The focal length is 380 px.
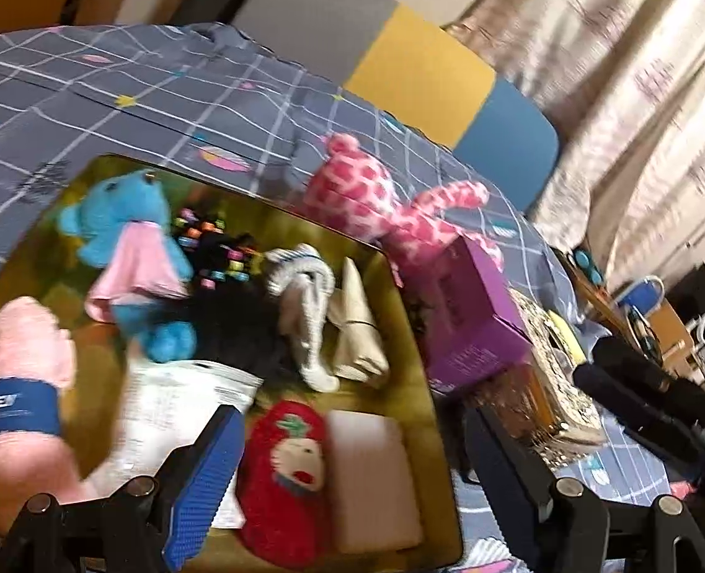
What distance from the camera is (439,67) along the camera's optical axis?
968 mm

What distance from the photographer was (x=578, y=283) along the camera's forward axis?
3.874 feet

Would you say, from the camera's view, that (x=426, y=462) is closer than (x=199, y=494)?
No

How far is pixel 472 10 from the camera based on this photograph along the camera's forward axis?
1024 mm

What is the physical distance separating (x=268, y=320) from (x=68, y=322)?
141 millimetres

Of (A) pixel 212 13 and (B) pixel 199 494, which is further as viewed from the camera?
(A) pixel 212 13

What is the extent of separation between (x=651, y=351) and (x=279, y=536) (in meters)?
2.199

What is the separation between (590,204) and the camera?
4.321 feet

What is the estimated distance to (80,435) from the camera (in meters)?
0.158

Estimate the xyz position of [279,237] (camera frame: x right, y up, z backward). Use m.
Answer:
(-0.065, 0.044, -0.337)

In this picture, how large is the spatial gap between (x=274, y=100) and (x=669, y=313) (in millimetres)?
2585

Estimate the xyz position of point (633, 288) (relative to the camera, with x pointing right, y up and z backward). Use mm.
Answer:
(1675, 14, -1830)

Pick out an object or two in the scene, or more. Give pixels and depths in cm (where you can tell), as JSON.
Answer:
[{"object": "gold tray", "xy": [48, 226], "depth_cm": 18.9}, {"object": "red plush", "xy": [284, 468], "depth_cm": 18.0}, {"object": "pink spotted plush", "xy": [364, 189], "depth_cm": 35.8}, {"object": "pink rolled towel", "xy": [26, 350]}, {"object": "blue teddy", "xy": [126, 216], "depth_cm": 21.7}, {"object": "pale sponge block", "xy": [371, 468], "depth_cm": 22.4}]

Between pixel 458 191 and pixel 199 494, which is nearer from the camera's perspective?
pixel 199 494

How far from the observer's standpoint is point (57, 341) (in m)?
0.151

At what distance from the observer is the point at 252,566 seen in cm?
16.0

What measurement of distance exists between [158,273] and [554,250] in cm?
136.0

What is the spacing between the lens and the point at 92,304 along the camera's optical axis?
0.638ft
